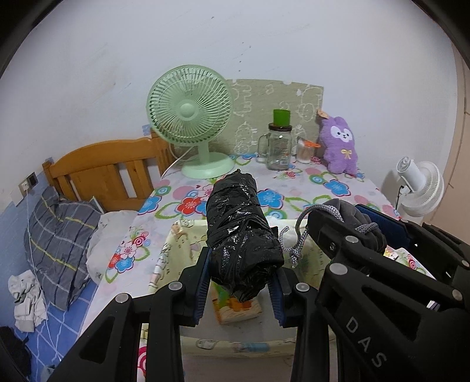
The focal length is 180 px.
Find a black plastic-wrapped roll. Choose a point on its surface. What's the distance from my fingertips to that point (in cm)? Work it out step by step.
Where the fingertips would meet: pixel (236, 252), depth: about 13.1 cm
Black plastic-wrapped roll: pixel (247, 252), depth: about 9.1 cm
Ahead = object depth - fingertip depth = 9.1 - 13.1 = -4.0 cm
Right of the fingertips: about 0.6 cm
Down from the fingertips: about -1.1 cm
Distance = sqrt(ahead^2 + right^2 + down^2) = sqrt((-4.0)^2 + 0.6^2 + (-1.1)^2) = 4.2 cm
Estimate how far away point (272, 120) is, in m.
0.59
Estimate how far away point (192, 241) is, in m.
0.25
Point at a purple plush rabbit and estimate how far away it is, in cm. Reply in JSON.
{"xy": [337, 137], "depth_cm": 51.2}
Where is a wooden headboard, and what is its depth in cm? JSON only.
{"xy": [90, 166], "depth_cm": 64.7}
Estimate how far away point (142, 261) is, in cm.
29.1
